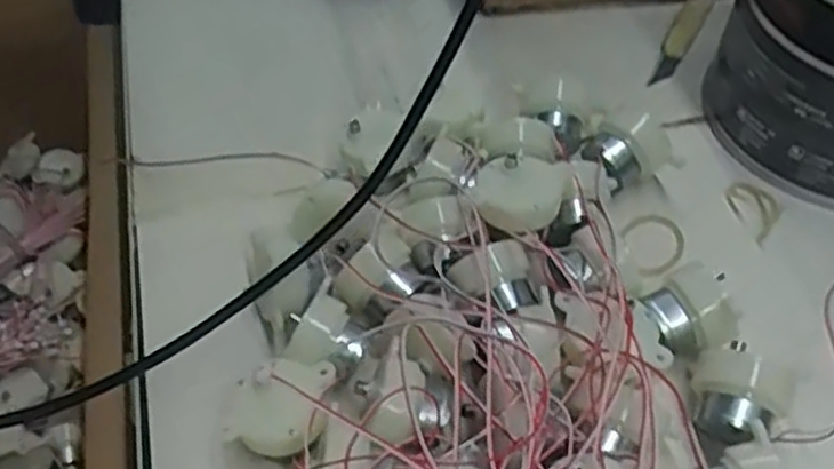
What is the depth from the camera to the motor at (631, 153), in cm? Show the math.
Edge pixels: (605, 177), (664, 127)
True span across the line of sight ≈ 3.3 cm
Span in the image = sqrt((664 - 605)^2 + (177 - 127)^2) = 77 px
Focal length ≈ 840 px
Depth = focal length * true span / span in the image = 840 * 3.3 / 77 = 36.0 cm
